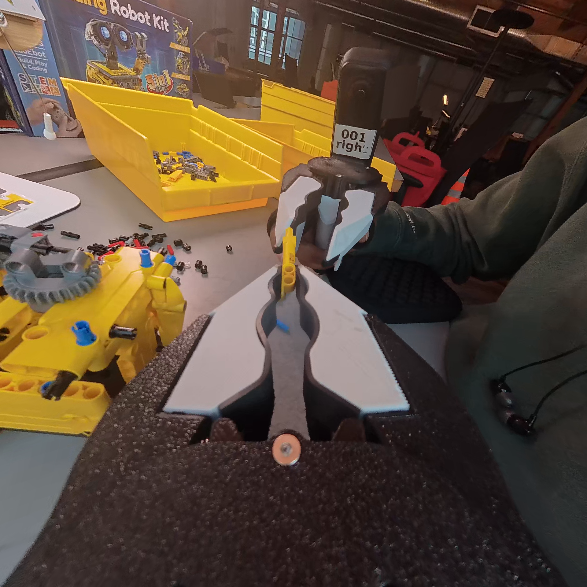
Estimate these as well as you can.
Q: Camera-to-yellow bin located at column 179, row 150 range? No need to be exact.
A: That's 21 in.
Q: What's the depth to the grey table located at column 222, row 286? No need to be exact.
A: 11 in.
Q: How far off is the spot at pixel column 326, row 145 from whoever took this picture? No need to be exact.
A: It's about 23 in away.
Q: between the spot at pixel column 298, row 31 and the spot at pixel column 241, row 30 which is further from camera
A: Farther: the spot at pixel column 298, row 31
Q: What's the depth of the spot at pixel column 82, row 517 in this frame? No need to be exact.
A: Somewhere near 2 in.
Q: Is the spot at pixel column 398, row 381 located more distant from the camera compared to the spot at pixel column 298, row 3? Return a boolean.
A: false
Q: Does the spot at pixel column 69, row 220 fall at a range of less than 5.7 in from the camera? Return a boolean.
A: false
